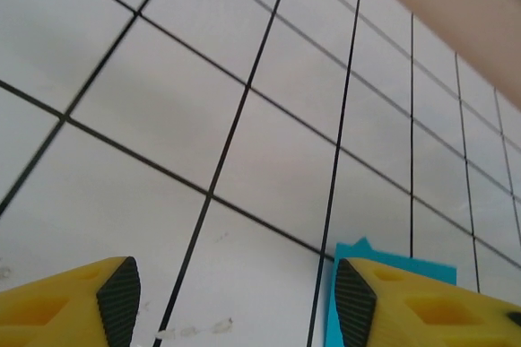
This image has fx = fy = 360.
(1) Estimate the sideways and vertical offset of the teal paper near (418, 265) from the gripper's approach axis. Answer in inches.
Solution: right: 5.9 in, down: 5.7 in
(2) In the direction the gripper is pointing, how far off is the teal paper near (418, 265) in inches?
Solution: 5.8 in
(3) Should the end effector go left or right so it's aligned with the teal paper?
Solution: right
